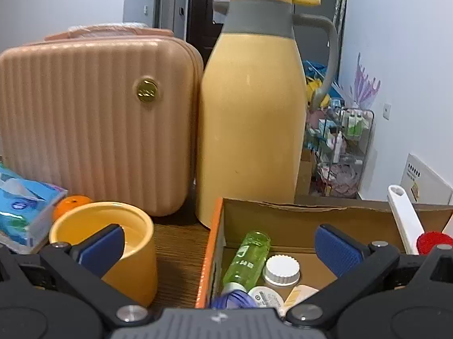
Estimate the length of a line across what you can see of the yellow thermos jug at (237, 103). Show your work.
Physical size ~ 13.4 cm
Edges: (201, 93), (305, 123)
Size in pixels = sqrt((305 - 201)**2 + (123 - 93)**2) = 108 px
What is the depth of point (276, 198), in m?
0.373
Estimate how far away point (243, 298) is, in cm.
24.2
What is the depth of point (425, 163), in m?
1.131
